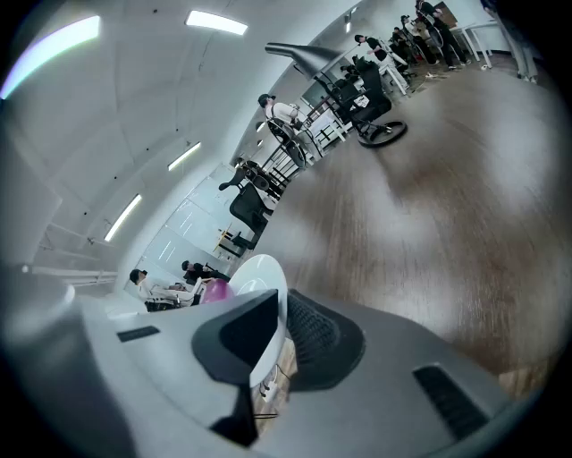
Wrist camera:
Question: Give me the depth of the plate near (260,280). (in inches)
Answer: 6 inches

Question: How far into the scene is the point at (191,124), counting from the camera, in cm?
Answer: 317 centimetres

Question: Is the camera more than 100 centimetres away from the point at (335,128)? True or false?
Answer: true

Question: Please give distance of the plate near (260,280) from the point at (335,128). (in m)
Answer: 3.02 metres

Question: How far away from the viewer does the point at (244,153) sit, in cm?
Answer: 535 centimetres

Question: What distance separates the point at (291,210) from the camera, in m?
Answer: 0.60 metres

